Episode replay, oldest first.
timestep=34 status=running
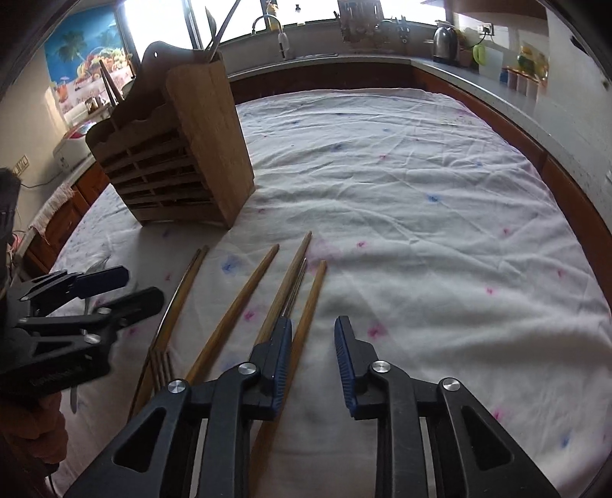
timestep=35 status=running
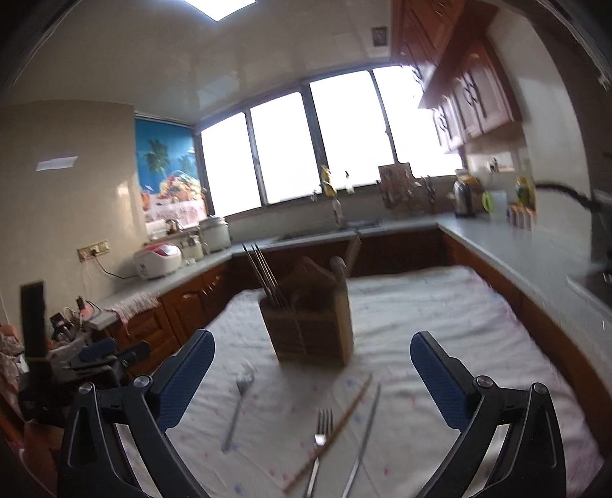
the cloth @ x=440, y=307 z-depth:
48 cm
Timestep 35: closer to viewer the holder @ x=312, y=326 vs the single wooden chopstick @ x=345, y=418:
The single wooden chopstick
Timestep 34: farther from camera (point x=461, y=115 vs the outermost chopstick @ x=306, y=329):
Point x=461, y=115
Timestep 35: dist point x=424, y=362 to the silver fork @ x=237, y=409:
34 cm
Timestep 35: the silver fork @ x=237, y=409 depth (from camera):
31 cm
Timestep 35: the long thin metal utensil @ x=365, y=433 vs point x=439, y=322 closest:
The long thin metal utensil @ x=365, y=433
